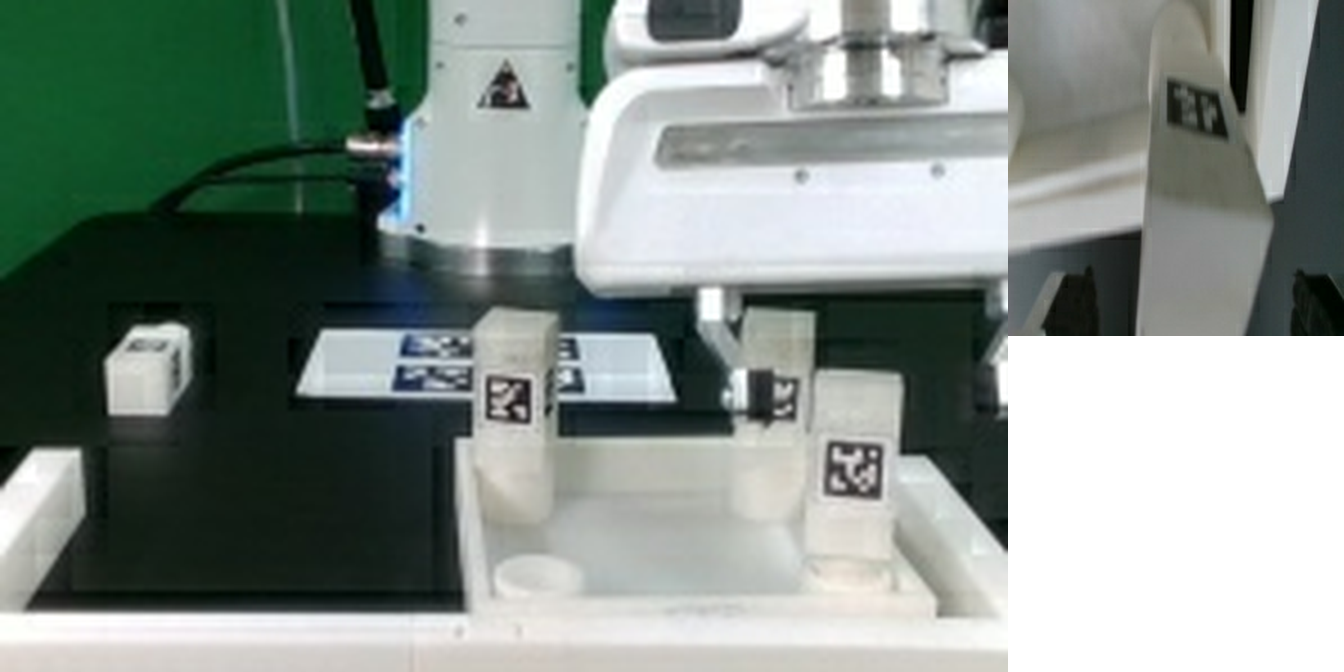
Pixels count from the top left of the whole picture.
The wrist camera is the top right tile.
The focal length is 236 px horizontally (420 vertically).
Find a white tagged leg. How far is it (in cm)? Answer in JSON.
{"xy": [1200, 180], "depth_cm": 6.1}
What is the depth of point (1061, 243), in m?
0.21
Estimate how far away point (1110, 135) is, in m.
0.16
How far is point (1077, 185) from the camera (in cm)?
15.2
